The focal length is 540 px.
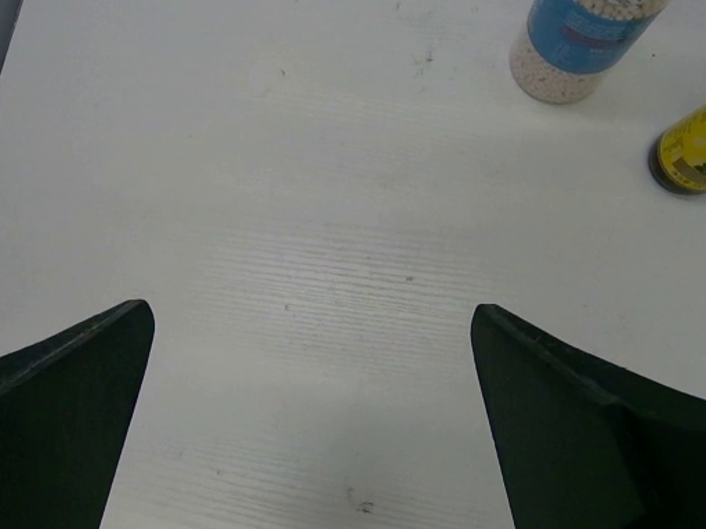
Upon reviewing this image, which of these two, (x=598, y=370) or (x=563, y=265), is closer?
(x=598, y=370)

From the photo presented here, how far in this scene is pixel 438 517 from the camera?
0.969 feet

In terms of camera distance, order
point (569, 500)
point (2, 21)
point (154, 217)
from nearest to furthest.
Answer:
point (569, 500) → point (154, 217) → point (2, 21)

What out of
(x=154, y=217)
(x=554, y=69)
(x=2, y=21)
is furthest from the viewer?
(x=2, y=21)

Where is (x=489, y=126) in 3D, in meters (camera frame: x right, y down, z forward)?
(0.085, -0.086, 0.337)

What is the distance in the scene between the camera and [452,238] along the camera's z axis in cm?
32.4

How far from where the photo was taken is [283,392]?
0.309 metres

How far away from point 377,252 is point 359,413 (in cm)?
9.4

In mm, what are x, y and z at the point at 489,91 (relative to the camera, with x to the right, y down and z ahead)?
(86, -109, 341)

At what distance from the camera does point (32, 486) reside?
0.089 meters

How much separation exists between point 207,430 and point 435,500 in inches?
5.20

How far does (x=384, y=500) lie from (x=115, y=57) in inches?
12.80

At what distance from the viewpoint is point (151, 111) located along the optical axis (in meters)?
0.342

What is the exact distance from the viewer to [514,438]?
11.9 cm

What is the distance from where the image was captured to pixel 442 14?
35.2 cm

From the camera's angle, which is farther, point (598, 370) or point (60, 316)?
point (60, 316)

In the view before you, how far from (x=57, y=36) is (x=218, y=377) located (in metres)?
0.258

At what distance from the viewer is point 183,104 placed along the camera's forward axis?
34.3 cm

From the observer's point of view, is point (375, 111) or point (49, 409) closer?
point (49, 409)

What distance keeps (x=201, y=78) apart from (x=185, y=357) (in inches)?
7.07

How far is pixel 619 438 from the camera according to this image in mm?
77

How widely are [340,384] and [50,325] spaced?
178 millimetres

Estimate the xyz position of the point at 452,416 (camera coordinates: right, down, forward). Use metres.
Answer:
(0.055, 0.085, 0.305)
